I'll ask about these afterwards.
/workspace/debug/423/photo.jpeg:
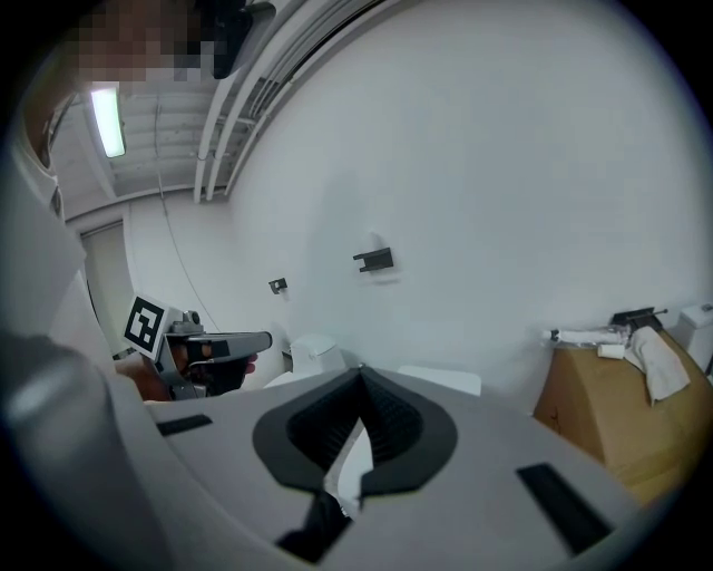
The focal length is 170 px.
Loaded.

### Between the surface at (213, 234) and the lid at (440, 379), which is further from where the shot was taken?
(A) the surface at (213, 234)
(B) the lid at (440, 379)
(A) the surface at (213, 234)

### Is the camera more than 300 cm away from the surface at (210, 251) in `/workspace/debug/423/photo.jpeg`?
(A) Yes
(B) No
(B) No

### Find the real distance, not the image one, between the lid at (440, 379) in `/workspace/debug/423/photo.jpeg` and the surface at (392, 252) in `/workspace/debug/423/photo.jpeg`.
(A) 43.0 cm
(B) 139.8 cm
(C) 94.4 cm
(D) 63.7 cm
(D) 63.7 cm

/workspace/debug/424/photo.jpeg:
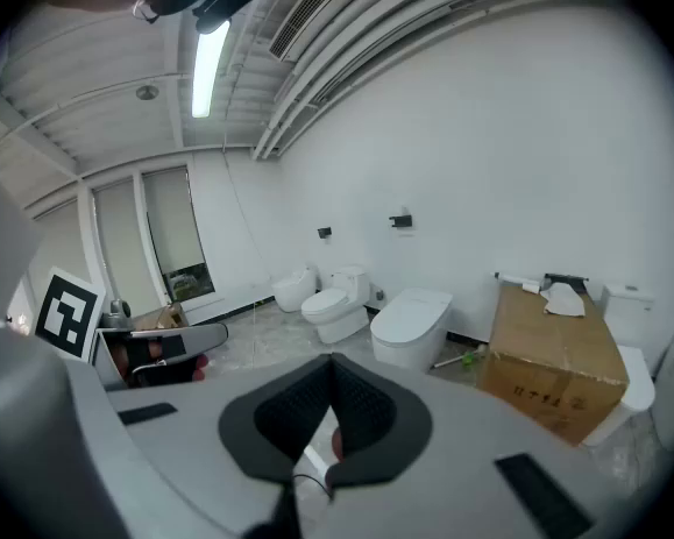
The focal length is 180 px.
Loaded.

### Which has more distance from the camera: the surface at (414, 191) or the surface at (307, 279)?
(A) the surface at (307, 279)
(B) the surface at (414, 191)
(A) the surface at (307, 279)

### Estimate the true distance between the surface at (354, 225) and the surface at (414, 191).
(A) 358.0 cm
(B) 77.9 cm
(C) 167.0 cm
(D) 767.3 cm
(B) 77.9 cm

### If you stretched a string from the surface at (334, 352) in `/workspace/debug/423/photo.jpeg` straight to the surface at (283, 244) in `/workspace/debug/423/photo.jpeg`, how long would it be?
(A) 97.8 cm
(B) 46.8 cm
(A) 97.8 cm

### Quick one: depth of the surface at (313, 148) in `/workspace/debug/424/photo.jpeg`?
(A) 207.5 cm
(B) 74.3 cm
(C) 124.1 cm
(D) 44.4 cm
(A) 207.5 cm

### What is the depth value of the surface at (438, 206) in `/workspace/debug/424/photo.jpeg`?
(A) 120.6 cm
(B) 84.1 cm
(A) 120.6 cm

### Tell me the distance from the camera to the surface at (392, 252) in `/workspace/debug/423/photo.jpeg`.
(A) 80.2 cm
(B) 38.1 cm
(A) 80.2 cm

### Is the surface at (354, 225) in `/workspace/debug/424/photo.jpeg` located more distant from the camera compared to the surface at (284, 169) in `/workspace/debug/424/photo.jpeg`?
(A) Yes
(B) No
(B) No

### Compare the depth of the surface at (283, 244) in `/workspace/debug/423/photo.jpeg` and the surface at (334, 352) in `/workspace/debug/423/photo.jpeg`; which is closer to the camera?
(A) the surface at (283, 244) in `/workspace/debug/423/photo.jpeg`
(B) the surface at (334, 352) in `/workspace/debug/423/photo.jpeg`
(B) the surface at (334, 352) in `/workspace/debug/423/photo.jpeg`

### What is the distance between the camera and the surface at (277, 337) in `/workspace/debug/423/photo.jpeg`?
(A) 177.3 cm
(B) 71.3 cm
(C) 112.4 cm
(A) 177.3 cm

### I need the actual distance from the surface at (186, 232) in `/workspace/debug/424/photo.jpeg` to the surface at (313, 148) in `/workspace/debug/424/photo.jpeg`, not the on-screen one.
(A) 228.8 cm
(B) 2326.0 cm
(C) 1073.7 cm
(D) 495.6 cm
(A) 228.8 cm

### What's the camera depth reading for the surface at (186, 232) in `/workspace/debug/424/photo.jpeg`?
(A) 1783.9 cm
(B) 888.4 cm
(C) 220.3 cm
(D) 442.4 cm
(C) 220.3 cm

